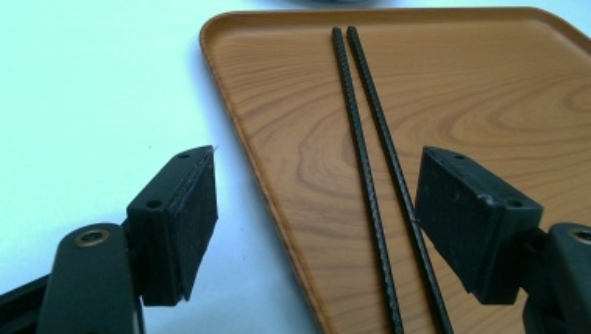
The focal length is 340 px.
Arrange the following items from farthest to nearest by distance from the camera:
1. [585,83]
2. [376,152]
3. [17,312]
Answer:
[585,83], [376,152], [17,312]

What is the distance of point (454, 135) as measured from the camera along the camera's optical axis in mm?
212

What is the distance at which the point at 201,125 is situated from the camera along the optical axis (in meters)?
0.177

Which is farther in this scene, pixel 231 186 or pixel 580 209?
pixel 580 209

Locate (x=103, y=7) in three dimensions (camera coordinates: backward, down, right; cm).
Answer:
(-21.5, -10.2, -12.2)

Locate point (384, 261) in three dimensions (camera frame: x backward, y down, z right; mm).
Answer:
(-147, 41, 39)

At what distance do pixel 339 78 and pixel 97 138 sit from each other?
144 mm

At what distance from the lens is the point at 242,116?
0.183 metres

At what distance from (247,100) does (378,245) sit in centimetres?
10.4

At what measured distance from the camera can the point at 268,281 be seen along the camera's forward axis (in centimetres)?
13.7

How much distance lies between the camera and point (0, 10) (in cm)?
18.3

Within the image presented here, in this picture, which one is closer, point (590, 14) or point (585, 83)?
point (585, 83)

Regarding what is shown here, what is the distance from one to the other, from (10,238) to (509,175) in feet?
0.800

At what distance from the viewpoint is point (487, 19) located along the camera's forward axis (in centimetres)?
32.5

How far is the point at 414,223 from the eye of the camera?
161 mm

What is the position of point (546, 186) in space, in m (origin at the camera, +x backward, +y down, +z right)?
(-0.204, 0.012, 0.152)

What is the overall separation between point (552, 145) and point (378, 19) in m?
0.156

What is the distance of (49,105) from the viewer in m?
0.157

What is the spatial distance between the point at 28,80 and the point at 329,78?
16.1 centimetres

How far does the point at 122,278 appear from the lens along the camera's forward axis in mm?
58

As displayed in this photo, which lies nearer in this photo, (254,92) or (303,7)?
(254,92)

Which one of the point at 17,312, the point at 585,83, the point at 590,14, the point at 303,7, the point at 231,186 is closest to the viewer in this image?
the point at 17,312

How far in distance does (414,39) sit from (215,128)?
0.609 feet
